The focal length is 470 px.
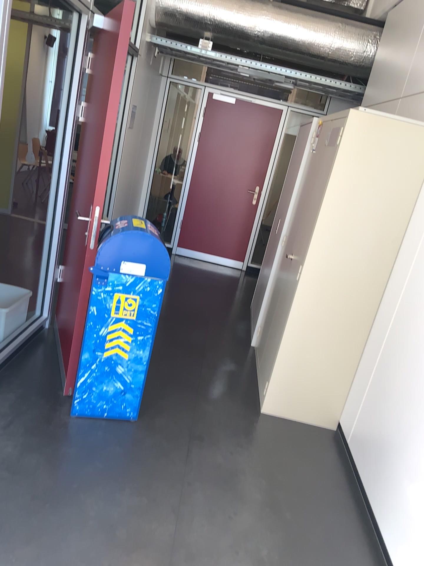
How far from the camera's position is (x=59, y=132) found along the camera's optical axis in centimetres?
306

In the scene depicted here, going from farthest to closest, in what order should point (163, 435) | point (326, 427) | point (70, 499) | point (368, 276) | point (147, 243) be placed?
point (326, 427)
point (368, 276)
point (163, 435)
point (147, 243)
point (70, 499)

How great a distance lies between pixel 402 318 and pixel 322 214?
2.35ft

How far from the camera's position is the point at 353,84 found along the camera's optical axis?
4492 mm

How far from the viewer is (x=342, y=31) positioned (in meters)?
4.36

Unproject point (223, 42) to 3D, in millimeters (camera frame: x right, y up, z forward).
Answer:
(94, 2243, 4434)

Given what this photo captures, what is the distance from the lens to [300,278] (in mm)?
2828

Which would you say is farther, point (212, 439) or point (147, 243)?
point (212, 439)

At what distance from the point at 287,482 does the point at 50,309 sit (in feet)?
6.63

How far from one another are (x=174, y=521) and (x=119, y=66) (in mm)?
2093

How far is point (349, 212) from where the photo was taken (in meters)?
2.69

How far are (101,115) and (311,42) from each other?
2828mm

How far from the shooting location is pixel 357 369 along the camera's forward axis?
290 centimetres

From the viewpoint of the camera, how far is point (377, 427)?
7.96 ft

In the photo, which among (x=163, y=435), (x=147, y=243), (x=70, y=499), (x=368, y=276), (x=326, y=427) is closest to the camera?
(x=70, y=499)

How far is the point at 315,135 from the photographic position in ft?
10.4

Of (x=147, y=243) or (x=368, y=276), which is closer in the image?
(x=147, y=243)

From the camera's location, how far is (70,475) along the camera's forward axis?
2170 millimetres

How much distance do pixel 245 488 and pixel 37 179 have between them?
227 centimetres

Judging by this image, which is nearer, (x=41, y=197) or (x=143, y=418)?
(x=143, y=418)

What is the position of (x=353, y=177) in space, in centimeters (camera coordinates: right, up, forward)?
(78, 58, 262)

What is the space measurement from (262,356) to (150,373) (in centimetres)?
88

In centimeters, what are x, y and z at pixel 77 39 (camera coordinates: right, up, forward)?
(-84, 149, 291)
